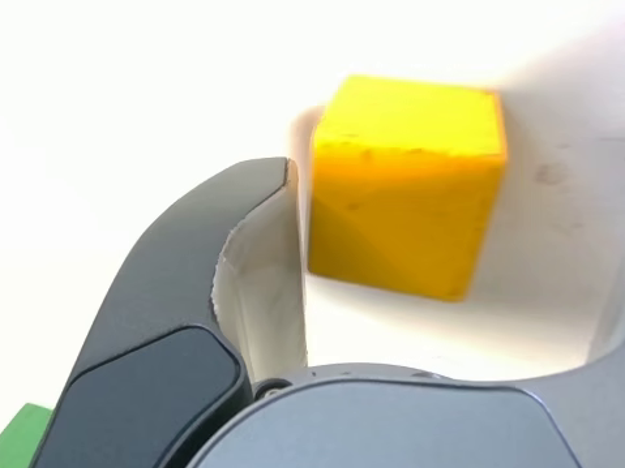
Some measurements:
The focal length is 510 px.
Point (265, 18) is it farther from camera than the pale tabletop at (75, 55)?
No.

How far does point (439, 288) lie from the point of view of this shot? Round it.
Around 12 cm.

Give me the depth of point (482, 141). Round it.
Around 11 cm.

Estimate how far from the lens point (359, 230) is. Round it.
Around 12 cm.

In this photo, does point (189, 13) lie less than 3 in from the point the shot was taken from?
No.

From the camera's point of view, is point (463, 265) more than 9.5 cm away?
Yes.

